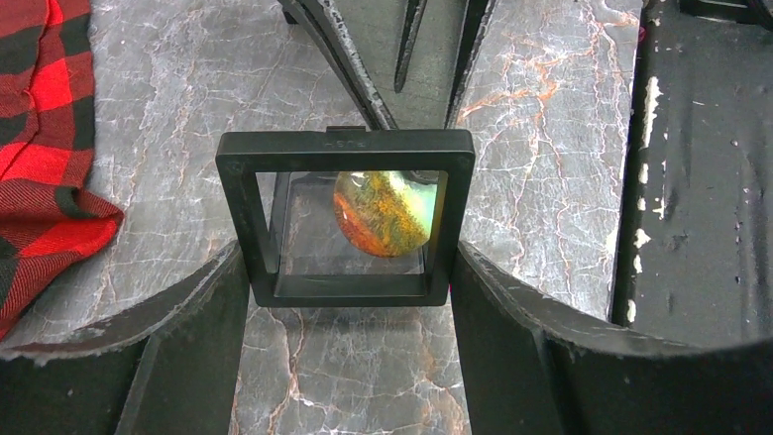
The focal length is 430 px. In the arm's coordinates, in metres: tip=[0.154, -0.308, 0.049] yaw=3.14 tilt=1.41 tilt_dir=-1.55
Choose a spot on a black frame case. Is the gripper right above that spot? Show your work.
Black frame case: at (348, 148)
Where the gripper would land: (366, 288)
Offset right in the picture ≈ 0.005 m, after correcting for the viewing angle (in raw pixels, the point is left of the landing spot)
Offset up in the picture ≈ 0.008 m
Picture right, in the arm's axes = (cos(yaw), sin(yaw)) = (cos(3.14), sin(3.14)) = (-1.000, 0.002)
Picture up, in the arm's axes = (-sin(yaw), cos(yaw)) = (-0.002, -1.000)
Move = offset right * picture right + offset up * picture up = 0.005 * (-1.000, 0.002) + 0.008 * (-0.002, -1.000) = (-0.005, -0.008) m
New position = tip + move = (0.154, -0.308) + (-0.005, -0.008) = (0.149, -0.316) m
Distance to move = sqrt((-0.005)^2 + (-0.008)^2) = 0.009 m
Lined up (within 0.02 m)? 0.009 < 0.02, so yes
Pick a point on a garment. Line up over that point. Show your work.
Garment: at (21, 222)
Where the gripper would land: (366, 288)
Offset right in the picture ≈ -0.152 m
Offset up in the picture ≈ 0.029 m
Picture right, in the arm's axes = (cos(yaw), sin(yaw)) = (cos(3.14), sin(3.14)) = (-1.000, 0.002)
Picture up, in the arm's axes = (-sin(yaw), cos(yaw)) = (-0.002, -1.000)
Move = offset right * picture right + offset up * picture up = -0.152 * (-1.000, 0.002) + 0.029 * (-0.002, -1.000) = (0.152, -0.029) m
New position = tip + move = (0.154, -0.308) + (0.152, -0.029) = (0.306, -0.337) m
Distance to move = sqrt(0.152^2 + (-0.029)^2) = 0.155 m
Already lined up (within 0.02 m)? 0.155 >= 0.02, so no
